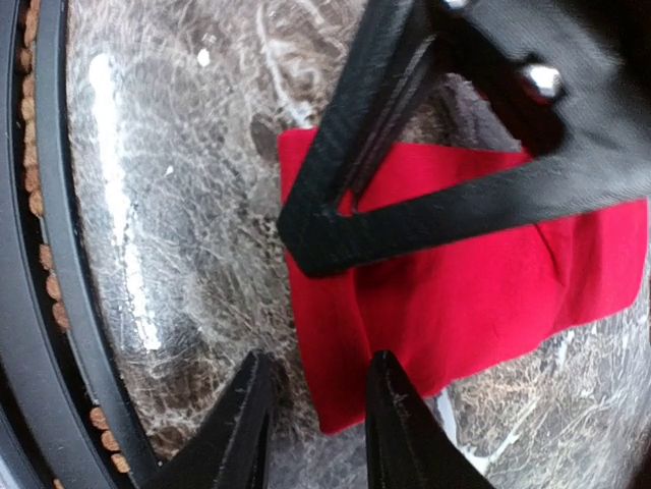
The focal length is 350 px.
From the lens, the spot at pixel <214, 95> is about 8.7 centimetres away.
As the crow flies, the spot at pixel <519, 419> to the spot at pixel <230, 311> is 13.3 centimetres.
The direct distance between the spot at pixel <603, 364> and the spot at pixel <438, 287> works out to 14.7 centimetres.
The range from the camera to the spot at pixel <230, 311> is 9.0 centimetres.
